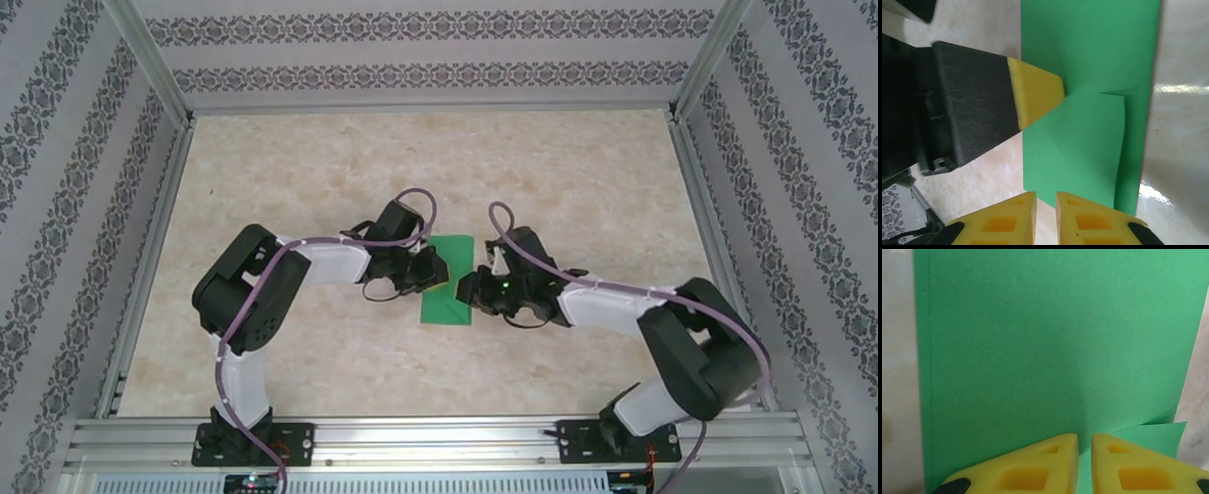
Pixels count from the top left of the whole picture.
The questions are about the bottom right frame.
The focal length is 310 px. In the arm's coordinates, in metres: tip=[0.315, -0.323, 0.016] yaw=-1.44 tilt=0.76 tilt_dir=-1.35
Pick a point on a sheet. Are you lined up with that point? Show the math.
Sheet: at (1070, 302)
Spot straight below the gripper: (1079, 444)
Gap right in the picture ≈ -0.002 m
Gap up in the picture ≈ 0.046 m
Picture right, in the arm's axes = (cos(yaw), sin(yaw)) = (cos(-1.44), sin(-1.44)) = (0.130, -0.991)
Picture up, in the arm's axes = (-sin(yaw), cos(yaw)) = (0.991, 0.130)
Move = gap right * picture right + gap up * picture up = -0.002 * (0.130, -0.991) + 0.046 * (0.991, 0.130) = (0.045, 0.008) m
New position = tip + move = (0.315, -0.323) + (0.045, 0.008) = (0.360, -0.315) m
Distance to move = sqrt(0.045^2 + 0.008^2) = 0.046 m
Lined up (within 0.02 m)? 0.046 >= 0.02, so no
